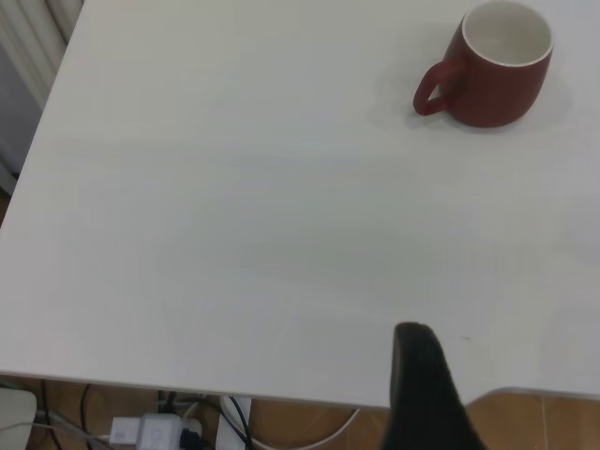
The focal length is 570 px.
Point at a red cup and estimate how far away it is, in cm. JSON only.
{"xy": [497, 70], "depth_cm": 49.2}
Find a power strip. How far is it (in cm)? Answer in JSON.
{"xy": [155, 433], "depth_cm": 125.4}
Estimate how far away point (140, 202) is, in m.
0.53
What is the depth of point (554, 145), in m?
0.55
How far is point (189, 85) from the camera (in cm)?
59.0
